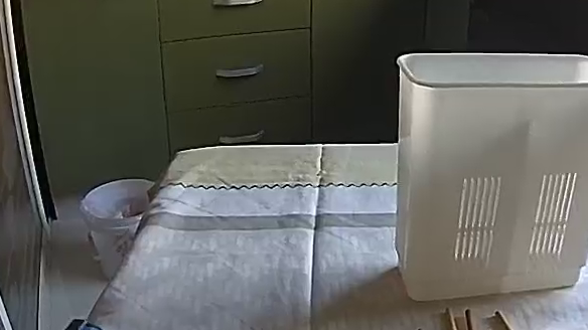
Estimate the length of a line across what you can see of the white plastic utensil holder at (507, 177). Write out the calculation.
Real span ~ 16.7 cm
Edges: (512, 294), (514, 54)
Span in pixels = sqrt((514 - 512)**2 + (294 - 54)**2) = 240 px
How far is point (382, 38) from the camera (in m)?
2.009
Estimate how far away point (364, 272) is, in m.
0.448
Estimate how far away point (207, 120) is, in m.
1.886
